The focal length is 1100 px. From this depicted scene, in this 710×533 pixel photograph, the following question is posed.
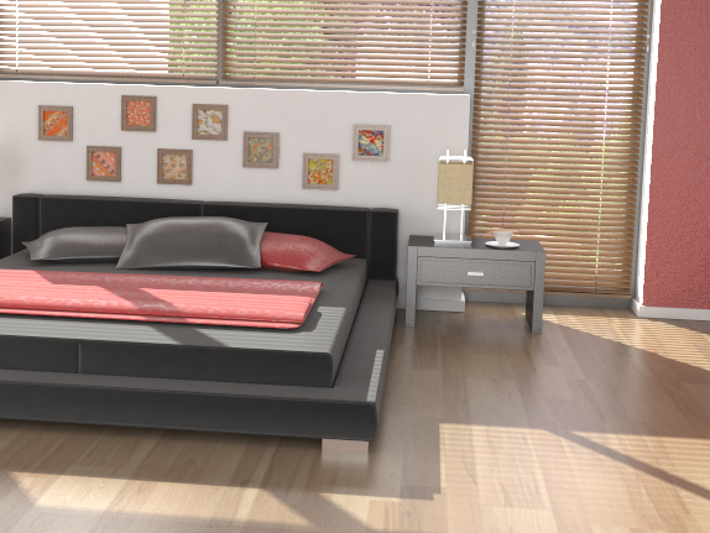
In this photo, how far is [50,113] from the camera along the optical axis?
6141 mm

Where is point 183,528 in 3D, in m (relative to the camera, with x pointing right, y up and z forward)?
(-0.48, -0.74, 3.13)

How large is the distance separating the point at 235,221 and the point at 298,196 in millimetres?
670

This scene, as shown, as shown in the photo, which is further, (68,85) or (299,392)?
(68,85)

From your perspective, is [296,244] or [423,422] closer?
[423,422]

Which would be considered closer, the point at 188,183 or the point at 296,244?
the point at 296,244

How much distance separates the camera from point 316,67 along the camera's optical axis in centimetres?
627

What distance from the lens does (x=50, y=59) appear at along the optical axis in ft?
20.9

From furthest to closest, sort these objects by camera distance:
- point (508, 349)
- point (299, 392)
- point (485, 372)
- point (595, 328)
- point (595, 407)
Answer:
point (595, 328) > point (508, 349) > point (485, 372) > point (595, 407) > point (299, 392)

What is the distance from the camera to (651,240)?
6132mm

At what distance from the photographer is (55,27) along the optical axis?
250 inches

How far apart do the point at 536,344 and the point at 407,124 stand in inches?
55.8

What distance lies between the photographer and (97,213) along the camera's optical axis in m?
6.03

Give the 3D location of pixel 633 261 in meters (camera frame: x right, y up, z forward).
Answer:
(1.60, 0.03, 6.36)

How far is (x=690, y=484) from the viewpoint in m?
3.65

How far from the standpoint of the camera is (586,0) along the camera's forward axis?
610 centimetres

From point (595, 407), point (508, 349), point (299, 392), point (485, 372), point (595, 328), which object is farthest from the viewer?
point (595, 328)

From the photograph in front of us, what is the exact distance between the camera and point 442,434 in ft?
13.3

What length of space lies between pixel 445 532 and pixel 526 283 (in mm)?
2650

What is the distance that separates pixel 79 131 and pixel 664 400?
3.49m

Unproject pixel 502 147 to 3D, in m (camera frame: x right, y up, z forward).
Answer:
(0.84, 0.68, 6.27)

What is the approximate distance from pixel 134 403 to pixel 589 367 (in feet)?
7.26

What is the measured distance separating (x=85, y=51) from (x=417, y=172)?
2.12 meters
